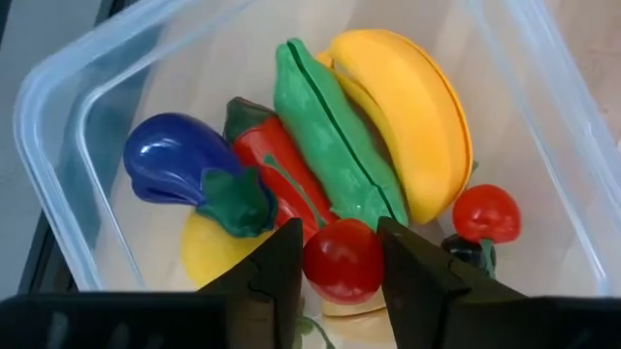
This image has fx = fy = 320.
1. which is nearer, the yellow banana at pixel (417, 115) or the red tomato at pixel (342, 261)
red tomato
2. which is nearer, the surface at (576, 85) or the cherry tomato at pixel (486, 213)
cherry tomato at pixel (486, 213)
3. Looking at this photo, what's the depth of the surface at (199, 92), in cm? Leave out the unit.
16.6
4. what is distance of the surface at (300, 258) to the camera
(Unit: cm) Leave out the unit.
8.3
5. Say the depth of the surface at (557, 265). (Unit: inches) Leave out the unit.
5.8
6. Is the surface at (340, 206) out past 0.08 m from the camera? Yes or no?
yes
